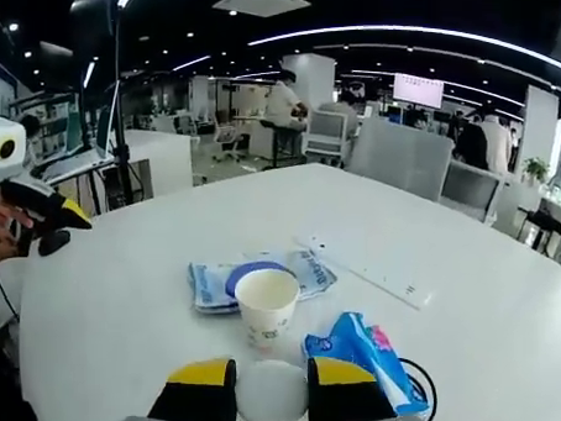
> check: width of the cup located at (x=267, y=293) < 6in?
yes
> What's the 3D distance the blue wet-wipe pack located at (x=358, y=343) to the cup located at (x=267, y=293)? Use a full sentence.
The distance separating the blue wet-wipe pack located at (x=358, y=343) and the cup located at (x=267, y=293) is roughly 5.0in.
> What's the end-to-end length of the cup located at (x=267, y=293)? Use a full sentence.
The estimate for the length of the cup located at (x=267, y=293) is 4.1in.
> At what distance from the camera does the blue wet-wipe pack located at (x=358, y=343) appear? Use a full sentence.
The blue wet-wipe pack located at (x=358, y=343) lies at roughly 9.6in from the camera.
